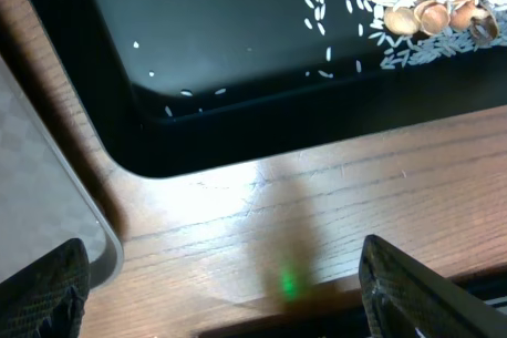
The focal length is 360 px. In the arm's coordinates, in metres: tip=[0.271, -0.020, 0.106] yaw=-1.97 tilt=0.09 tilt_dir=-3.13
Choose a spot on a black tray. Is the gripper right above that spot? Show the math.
Black tray: at (211, 16)
Where the gripper would land: (210, 95)
Gap right in the image ≈ 0.001 m
Gap up in the image ≈ 0.043 m
Image right, in the arm's axes = (cos(yaw), sin(yaw)) = (cos(-1.97), sin(-1.97)) = (-0.389, -0.921)
Image up, in the arm's axes = (-sin(yaw), cos(yaw)) = (0.921, -0.389)
Move = gap right * image right + gap up * image up = 0.001 * (-0.389, -0.921) + 0.043 * (0.921, -0.389) = (0.039, -0.018) m
Goal = tip + move = (0.271, -0.020) + (0.039, -0.018) = (0.310, -0.038) m
Distance to move = sqrt(0.039^2 + (-0.018)^2) = 0.043 m
Lined up (within 0.02 m)? 0.043 >= 0.02, so no
